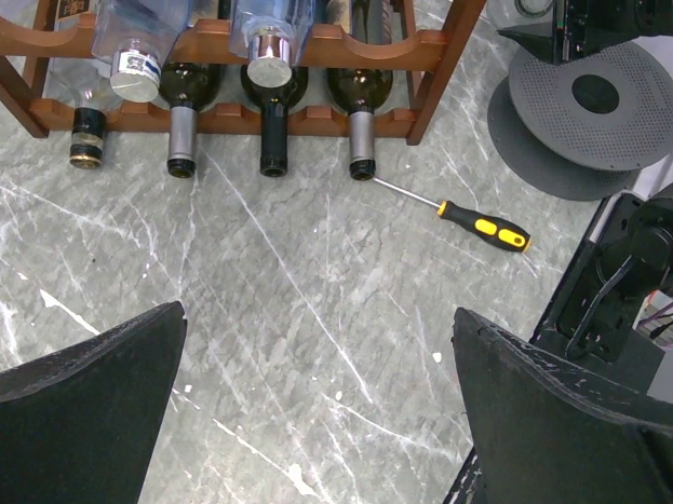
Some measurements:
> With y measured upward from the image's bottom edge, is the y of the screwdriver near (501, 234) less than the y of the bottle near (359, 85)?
Yes.
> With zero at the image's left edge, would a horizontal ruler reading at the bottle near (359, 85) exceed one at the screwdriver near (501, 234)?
No.
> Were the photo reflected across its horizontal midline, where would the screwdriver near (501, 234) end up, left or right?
Right.
